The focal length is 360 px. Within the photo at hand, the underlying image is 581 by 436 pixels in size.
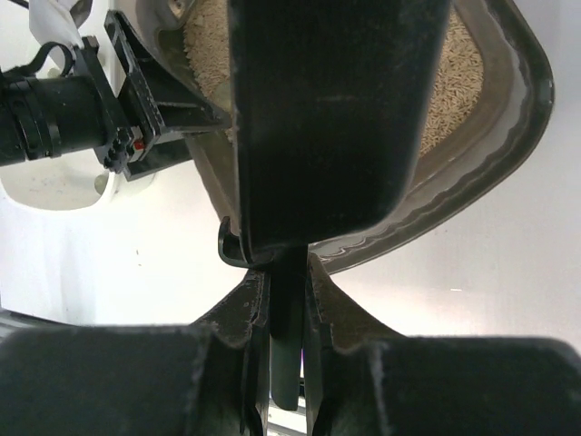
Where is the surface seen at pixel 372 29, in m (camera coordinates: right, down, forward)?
(0.015, -0.035, 0.066)

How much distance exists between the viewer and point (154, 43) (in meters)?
0.34

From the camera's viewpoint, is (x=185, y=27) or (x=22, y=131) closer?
(x=22, y=131)

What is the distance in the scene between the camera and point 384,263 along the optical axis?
32.9 centimetres

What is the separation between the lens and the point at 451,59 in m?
0.27

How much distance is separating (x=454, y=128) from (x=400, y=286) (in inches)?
5.66

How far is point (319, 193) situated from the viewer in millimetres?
85

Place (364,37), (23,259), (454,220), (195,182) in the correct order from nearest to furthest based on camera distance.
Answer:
(364,37) < (454,220) < (195,182) < (23,259)

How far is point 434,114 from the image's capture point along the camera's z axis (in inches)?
10.95

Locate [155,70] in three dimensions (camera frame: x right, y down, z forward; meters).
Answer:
(-0.109, -0.116, 0.278)

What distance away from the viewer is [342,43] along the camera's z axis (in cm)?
6.7

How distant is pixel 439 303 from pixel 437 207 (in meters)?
0.11

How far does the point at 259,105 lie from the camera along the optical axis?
7.1cm

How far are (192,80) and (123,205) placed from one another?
0.725ft

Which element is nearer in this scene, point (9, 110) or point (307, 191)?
point (307, 191)

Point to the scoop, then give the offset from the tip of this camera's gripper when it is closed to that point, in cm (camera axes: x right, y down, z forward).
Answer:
(327, 118), offset (0.9, -3.8, -7.5)

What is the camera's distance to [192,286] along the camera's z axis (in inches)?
17.56

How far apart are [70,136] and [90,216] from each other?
0.31 metres
